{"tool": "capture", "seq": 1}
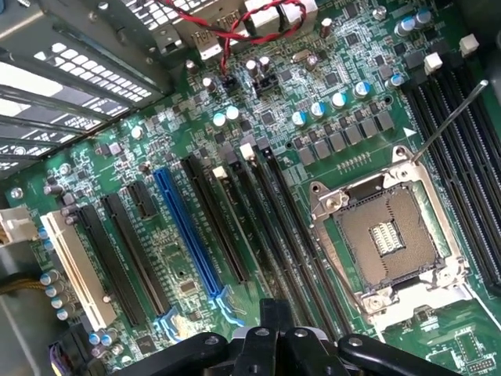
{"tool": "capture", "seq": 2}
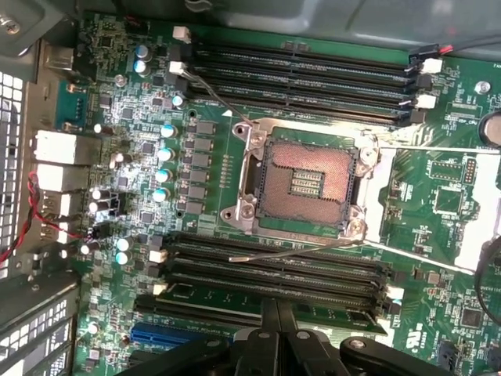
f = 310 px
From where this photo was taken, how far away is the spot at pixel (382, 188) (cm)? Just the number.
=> 18.8
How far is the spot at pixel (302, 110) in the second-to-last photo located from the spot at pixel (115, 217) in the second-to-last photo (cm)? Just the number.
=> 14.2
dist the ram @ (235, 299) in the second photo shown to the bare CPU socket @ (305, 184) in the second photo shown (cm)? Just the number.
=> 8.6
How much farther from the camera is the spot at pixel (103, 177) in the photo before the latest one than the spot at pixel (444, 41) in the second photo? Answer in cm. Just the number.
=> 3.8
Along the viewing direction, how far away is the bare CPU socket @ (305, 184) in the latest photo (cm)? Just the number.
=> 20.1
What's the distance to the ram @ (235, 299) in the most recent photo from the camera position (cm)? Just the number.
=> 19.3
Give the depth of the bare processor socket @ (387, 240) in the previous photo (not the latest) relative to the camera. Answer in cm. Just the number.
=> 19.8
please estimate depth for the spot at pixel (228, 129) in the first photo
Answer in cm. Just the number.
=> 20.2
